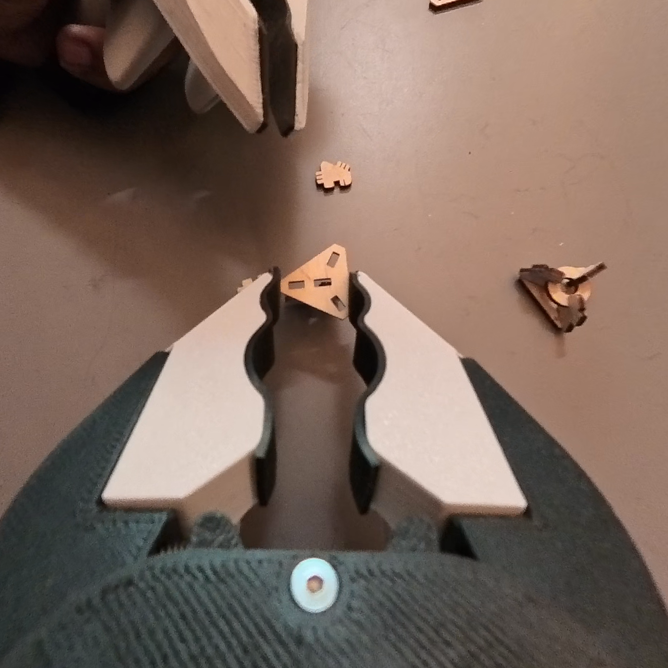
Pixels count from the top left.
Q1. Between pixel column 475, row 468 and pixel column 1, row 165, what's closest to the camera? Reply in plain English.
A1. Pixel column 475, row 468 is nearer the lens.

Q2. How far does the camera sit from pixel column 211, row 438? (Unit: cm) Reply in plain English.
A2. Somewhere near 7.3 cm.

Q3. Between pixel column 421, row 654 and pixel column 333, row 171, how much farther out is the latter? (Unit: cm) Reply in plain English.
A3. Pixel column 333, row 171 is 13.7 cm farther back.

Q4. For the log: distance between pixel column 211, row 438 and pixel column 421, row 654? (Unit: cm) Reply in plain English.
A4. Estimated: 4.5 cm.

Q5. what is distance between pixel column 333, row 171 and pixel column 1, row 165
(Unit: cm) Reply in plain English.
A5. roughly 16.7 cm

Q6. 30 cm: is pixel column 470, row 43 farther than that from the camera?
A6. no

